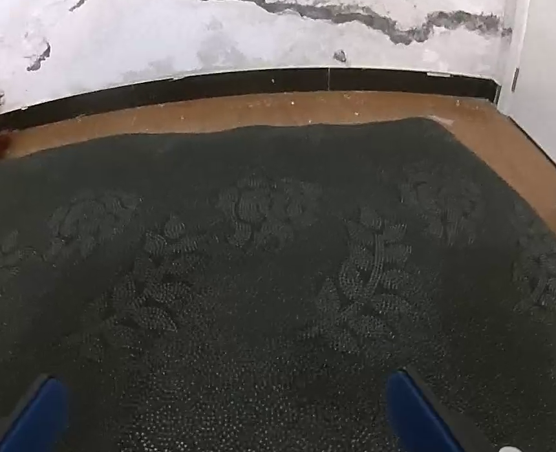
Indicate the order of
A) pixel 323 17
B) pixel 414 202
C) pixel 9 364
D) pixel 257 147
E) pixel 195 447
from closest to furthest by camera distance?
pixel 195 447 → pixel 9 364 → pixel 414 202 → pixel 257 147 → pixel 323 17

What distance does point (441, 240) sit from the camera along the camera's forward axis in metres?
0.31

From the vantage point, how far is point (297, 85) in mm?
1533

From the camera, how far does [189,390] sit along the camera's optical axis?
213mm

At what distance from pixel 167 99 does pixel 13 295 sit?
139.0 cm

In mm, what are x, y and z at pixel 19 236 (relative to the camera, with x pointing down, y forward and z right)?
(5, 314, -240)

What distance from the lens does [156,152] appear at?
15.99 inches

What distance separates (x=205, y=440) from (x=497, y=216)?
0.31 meters

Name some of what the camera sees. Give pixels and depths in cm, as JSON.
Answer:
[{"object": "brown floor strip", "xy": [259, 114], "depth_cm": 141.3}]

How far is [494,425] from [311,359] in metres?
0.12

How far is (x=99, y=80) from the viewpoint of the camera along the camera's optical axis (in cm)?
141.6

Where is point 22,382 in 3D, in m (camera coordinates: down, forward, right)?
(0.102, 0.207, -0.168)

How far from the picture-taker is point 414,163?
390 millimetres

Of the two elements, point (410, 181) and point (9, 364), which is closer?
point (9, 364)

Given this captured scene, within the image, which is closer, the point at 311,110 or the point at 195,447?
the point at 195,447

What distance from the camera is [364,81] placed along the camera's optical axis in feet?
5.04

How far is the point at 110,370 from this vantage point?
22.0cm

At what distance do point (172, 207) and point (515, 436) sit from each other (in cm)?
31.5
